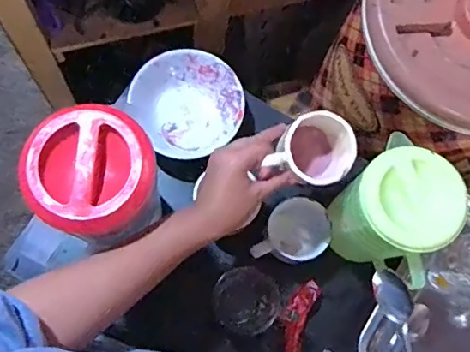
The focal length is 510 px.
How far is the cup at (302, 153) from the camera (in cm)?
57.1
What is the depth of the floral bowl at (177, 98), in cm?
72.0
